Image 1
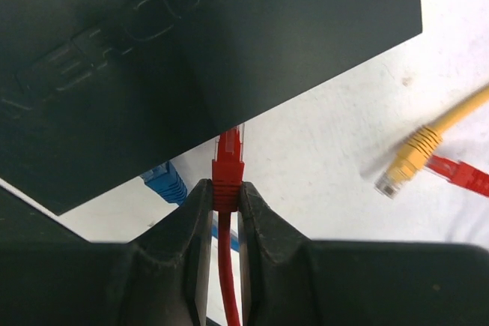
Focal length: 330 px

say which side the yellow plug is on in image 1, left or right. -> right
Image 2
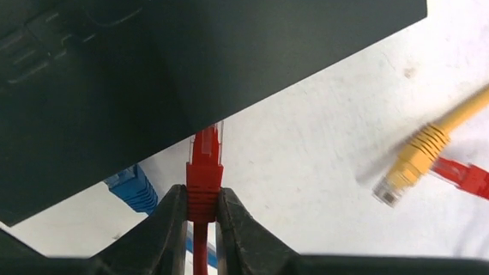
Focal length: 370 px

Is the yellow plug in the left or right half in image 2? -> right
